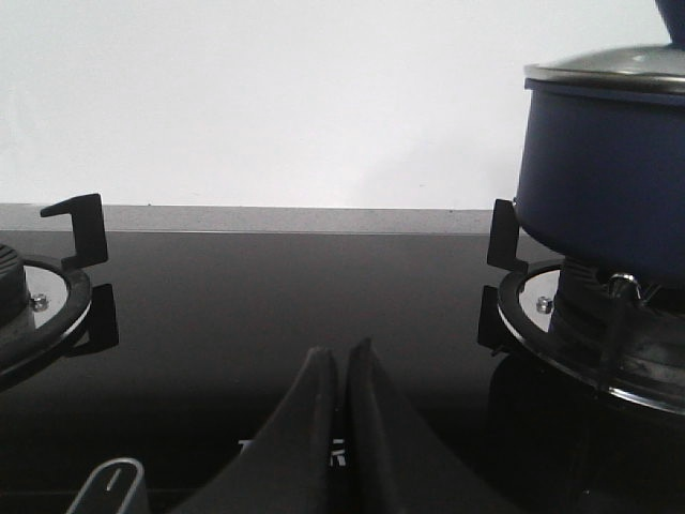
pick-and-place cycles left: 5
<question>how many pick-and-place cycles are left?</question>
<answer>5 cycles</answer>
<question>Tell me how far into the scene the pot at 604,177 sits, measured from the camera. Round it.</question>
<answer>10 in</answer>
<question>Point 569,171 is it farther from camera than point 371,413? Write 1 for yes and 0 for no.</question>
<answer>1</answer>
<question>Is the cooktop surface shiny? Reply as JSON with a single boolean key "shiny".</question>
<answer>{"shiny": true}</answer>
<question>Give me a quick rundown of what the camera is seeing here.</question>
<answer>The view is across a glossy black gas cooktop with a burner on each side and a plain pale wall behind it. A dark blue pot with a lid sits on the right burner, and the left burner is empty as far as it's in view. Dark gripper fingers reach in from the bottom centre.</answer>
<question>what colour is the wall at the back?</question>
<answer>The wall is white.</answer>
